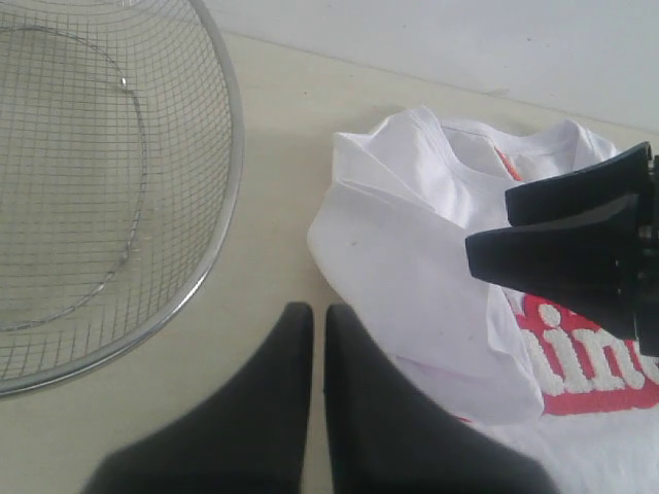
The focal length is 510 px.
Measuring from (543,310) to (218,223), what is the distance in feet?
0.824

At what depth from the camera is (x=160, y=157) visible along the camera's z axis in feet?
1.085

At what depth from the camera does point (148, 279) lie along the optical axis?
28.1 centimetres

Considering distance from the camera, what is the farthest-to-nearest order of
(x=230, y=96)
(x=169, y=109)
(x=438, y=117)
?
(x=438, y=117) → (x=169, y=109) → (x=230, y=96)

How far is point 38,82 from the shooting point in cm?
33.4

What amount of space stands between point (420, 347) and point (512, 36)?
31.3 centimetres

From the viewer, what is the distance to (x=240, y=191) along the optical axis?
0.338m

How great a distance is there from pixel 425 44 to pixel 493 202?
0.156 m

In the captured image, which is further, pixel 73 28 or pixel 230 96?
pixel 73 28

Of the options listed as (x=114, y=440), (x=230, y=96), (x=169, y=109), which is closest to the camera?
(x=114, y=440)

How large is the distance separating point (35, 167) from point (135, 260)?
84 mm

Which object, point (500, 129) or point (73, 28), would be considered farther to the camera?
point (500, 129)

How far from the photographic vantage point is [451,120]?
443 millimetres

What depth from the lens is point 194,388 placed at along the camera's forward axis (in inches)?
10.19

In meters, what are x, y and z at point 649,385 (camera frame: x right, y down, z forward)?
(0.229, 0.115, 0.363)

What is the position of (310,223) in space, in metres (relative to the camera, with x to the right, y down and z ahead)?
(-0.011, 0.000, 0.343)

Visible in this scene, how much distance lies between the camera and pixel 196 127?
1.163 feet

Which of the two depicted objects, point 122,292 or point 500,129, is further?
point 500,129

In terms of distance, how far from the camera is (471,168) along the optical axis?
1.392 ft

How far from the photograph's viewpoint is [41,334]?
248 mm

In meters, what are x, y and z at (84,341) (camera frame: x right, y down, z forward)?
(-0.119, 0.058, 0.252)

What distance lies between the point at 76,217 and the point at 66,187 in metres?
0.022

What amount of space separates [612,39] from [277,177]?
342 millimetres
